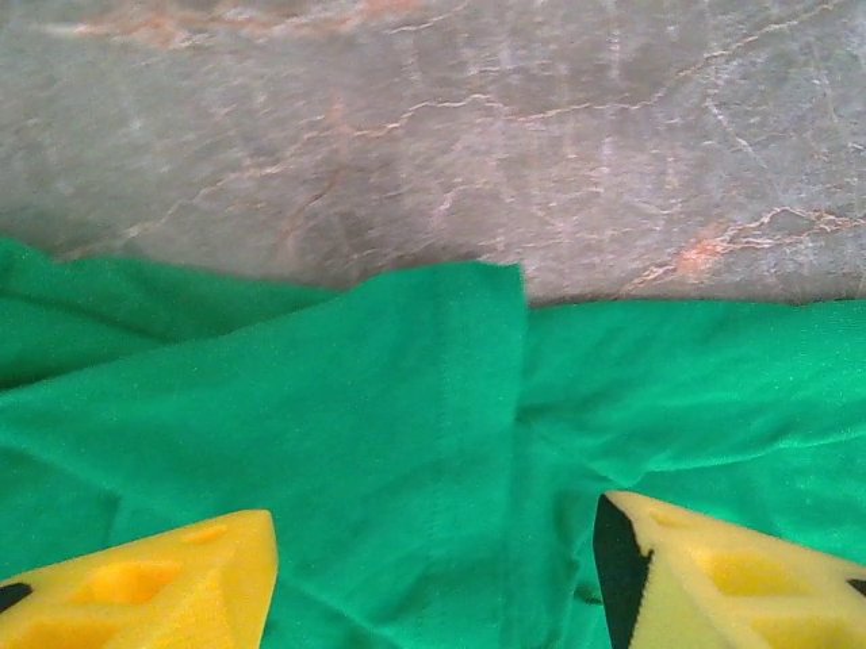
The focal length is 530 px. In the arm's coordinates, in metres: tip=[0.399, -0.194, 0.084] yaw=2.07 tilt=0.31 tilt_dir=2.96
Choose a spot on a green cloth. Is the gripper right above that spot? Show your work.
Green cloth: at (430, 431)
Going straight down, the gripper lands at: (396, 411)
Error right in the image ≈ 0.010 m
Error up in the image ≈ -0.007 m
Image right, in the arm's axes = (cos(yaw), sin(yaw)) = (cos(2.07), sin(2.07)) = (-0.479, 0.878)
Image up, in the arm's axes = (-sin(yaw), cos(yaw)) = (-0.878, -0.479)
Move = error right × image right + error up × image up = 0.010 × (-0.479, 0.878) + (-0.007) × (-0.878, -0.479) = (0.001, 0.012) m
Target = tip + move = (0.399, -0.194) + (0.001, 0.012) = (0.400, -0.182) m
Distance to move = √(0.001² + 0.012²) = 0.012 m
Lined up (within 0.02 m)? 0.012 < 0.02, so yes
